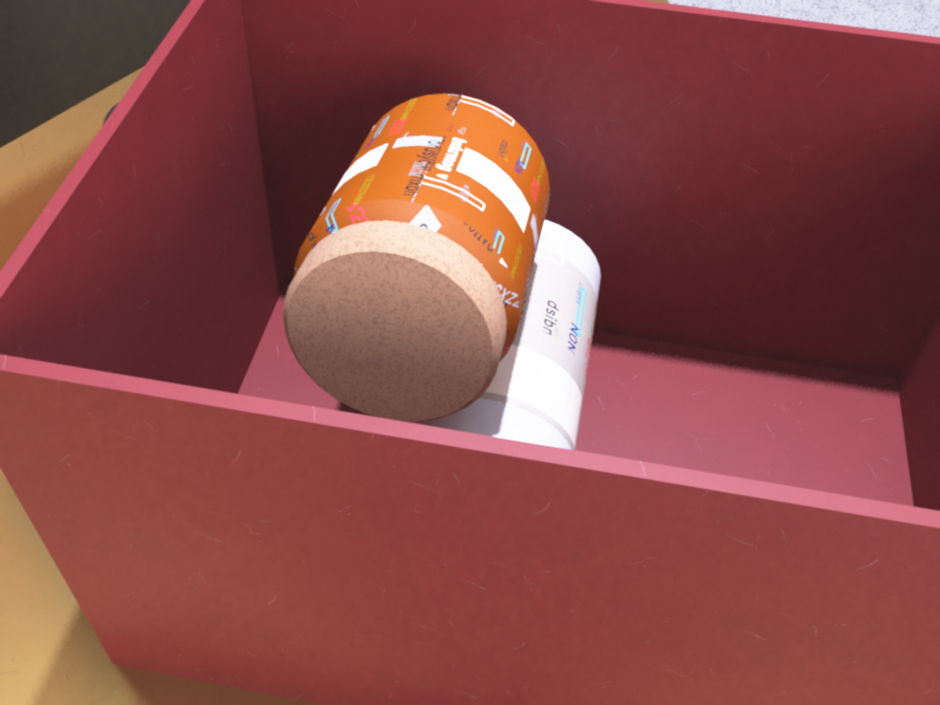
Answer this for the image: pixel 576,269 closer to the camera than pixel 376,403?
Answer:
No
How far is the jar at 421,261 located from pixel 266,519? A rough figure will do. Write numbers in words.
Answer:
Eight centimetres
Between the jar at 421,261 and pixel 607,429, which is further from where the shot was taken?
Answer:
Pixel 607,429
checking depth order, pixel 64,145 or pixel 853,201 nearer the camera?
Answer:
Pixel 853,201
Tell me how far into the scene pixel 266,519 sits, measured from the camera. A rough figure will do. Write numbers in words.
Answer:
Twenty-six centimetres
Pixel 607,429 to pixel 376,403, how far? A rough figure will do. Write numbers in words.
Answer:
Sixteen centimetres
